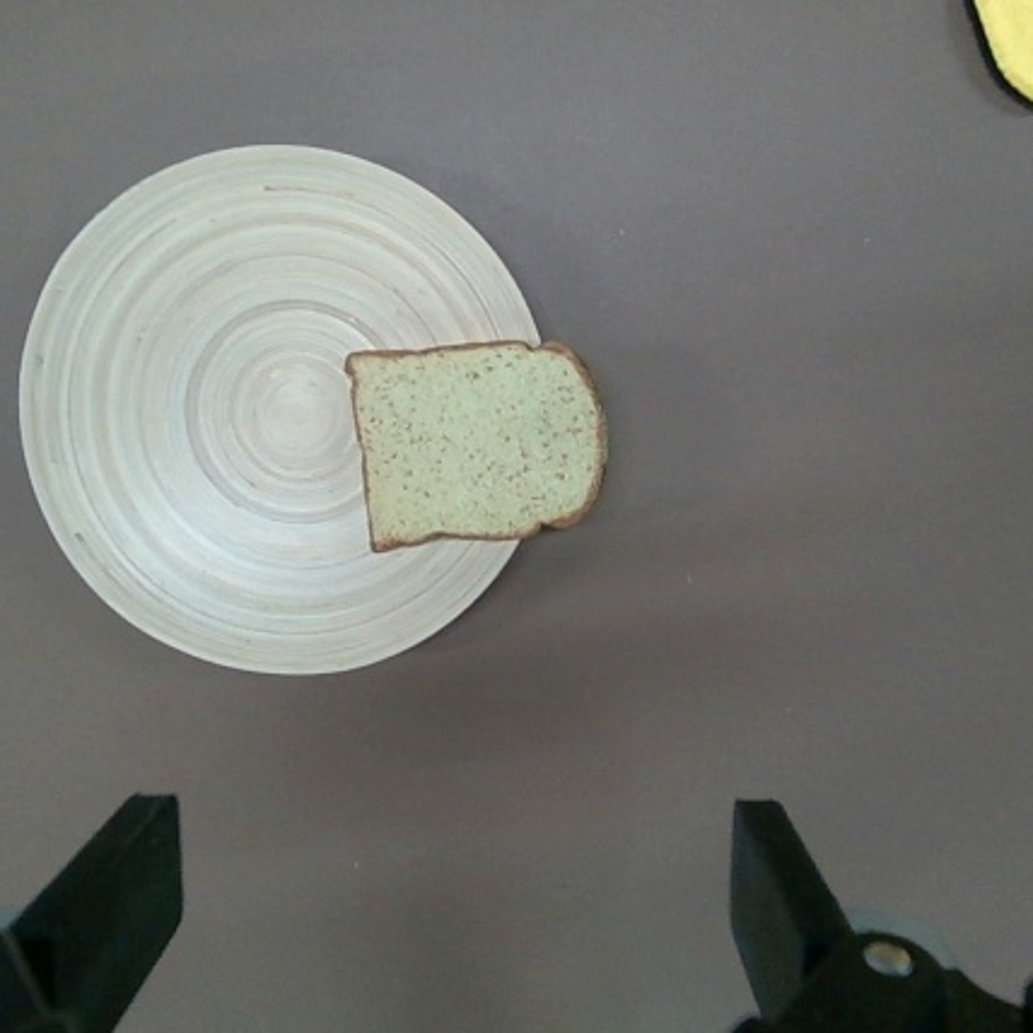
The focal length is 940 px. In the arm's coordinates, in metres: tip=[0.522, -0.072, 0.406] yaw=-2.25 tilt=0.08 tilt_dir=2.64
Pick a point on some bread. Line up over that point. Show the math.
Bread: at (476, 440)
Going straight down, the gripper lands at: (491, 467)
Gap right in the picture ≈ -0.008 m
Gap up in the picture ≈ 0.014 m
Picture right, in the arm's axes = (cos(yaw), sin(yaw)) = (cos(-2.25), sin(-2.25)) = (-0.628, -0.778)
Picture up, in the arm's axes = (-sin(yaw), cos(yaw)) = (0.778, -0.628)
Move = gap right * picture right + gap up * picture up = -0.008 * (-0.628, -0.778) + 0.014 * (0.778, -0.628) = (0.016, -0.003) m
New position = tip + move = (0.522, -0.072) + (0.016, -0.003) = (0.538, -0.075) m
Length of the move = sqrt(0.016^2 + (-0.003)^2) = 0.016 m
Already lined up (within 0.02 m)? 0.016 < 0.02, so yes
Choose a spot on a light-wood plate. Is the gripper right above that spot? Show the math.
Light-wood plate: at (199, 430)
Going straight down, the gripper lands at: (491, 467)
Gap right in the picture ≈ -0.174 m
Gap up in the picture ≈ 0.019 m
Picture right, in the arm's axes = (cos(yaw), sin(yaw)) = (cos(-2.25), sin(-2.25)) = (-0.628, -0.778)
Picture up, in the arm's axes = (-sin(yaw), cos(yaw)) = (0.778, -0.628)
Move = gap right * picture right + gap up * picture up = -0.174 * (-0.628, -0.778) + 0.019 * (0.778, -0.628) = (0.124, 0.123) m
New position = tip + move = (0.522, -0.072) + (0.124, 0.123) = (0.646, 0.051) m
Length of the move = sqrt(0.124^2 + 0.123^2) = 0.175 m
Lined up (within 0.02 m)? 0.175 >= 0.02, so no
